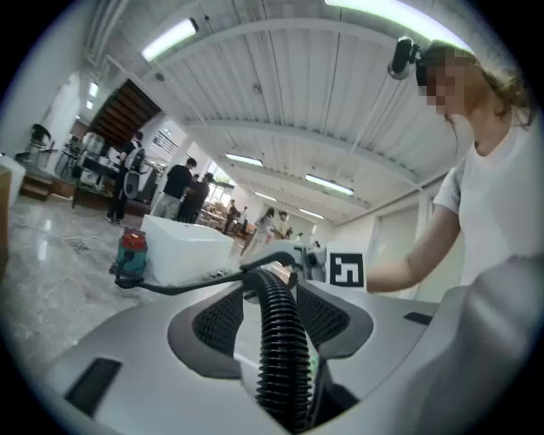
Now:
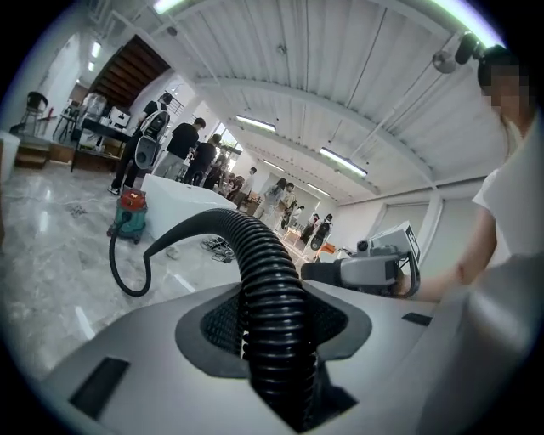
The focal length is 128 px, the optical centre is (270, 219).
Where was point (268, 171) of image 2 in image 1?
[261, 202]
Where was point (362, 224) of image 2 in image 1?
[360, 240]
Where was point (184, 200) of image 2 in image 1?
[182, 239]
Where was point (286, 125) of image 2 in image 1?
[272, 158]
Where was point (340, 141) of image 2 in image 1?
[323, 165]
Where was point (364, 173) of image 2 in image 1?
[351, 191]
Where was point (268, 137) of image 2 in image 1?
[257, 170]
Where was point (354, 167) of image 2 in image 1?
[340, 188]
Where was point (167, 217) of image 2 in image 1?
[166, 256]
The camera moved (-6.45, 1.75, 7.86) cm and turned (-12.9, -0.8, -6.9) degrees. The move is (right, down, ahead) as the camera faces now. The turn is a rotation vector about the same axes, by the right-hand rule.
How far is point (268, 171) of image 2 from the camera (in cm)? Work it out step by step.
In image 1: (261, 202)
Lens distortion: small
With the camera's turn undone = (261, 202) rotated by (12.9, 0.8, 6.9) degrees = (266, 170)
Parallax in x = 266 - 268 = -2 px, too small to triangulate
Estimated depth ≈ 555.3 cm
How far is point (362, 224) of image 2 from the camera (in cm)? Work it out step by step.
In image 1: (360, 240)
Lens distortion: too large to triangulate
Estimated depth ≈ 352.6 cm
